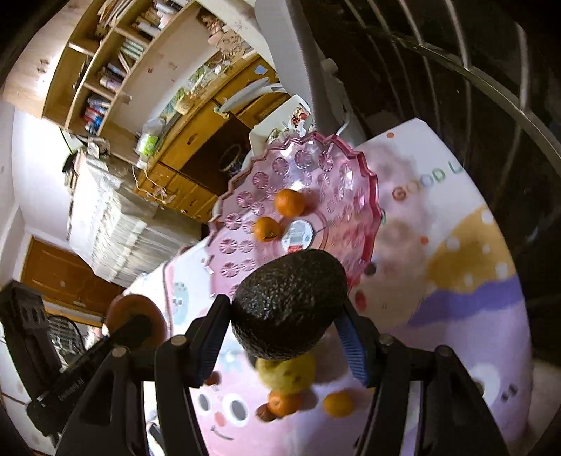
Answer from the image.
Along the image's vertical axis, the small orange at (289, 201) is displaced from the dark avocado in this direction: up.
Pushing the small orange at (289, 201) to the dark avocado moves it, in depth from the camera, closer
